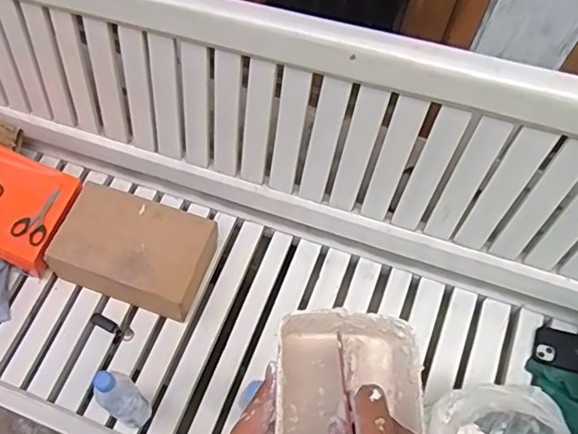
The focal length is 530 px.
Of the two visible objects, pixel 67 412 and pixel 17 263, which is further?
pixel 17 263

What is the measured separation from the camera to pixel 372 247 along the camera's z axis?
4.032ft

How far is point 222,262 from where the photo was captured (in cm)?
119.7

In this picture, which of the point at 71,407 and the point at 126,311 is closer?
the point at 71,407

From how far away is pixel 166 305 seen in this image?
104.7 cm

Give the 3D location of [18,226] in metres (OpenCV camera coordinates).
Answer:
(-0.580, 0.018, 1.074)

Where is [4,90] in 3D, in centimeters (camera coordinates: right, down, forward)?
(-67.8, -29.8, 123.0)

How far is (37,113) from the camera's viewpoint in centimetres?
123.7

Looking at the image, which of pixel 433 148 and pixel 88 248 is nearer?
pixel 433 148

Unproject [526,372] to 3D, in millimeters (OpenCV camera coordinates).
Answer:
(460, 313, 1093)

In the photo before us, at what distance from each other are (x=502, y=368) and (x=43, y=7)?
112.3 centimetres

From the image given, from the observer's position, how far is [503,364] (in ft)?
3.612

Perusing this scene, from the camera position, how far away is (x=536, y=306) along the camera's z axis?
1.180 meters

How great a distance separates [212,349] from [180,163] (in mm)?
412

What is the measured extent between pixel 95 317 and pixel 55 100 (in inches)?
19.96

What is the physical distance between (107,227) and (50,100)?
348mm

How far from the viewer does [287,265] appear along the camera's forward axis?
1.198 metres

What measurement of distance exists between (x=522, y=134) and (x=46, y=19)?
0.864 metres

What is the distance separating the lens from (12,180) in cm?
112.2

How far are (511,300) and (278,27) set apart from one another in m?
0.738

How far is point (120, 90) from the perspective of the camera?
3.606ft
